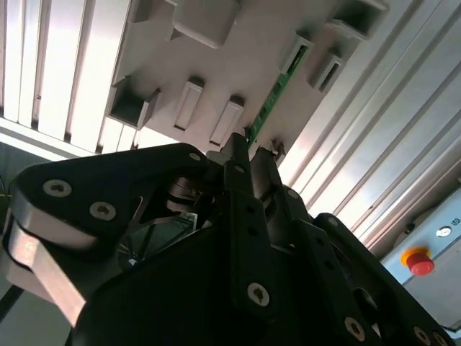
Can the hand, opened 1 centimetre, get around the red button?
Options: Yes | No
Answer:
No
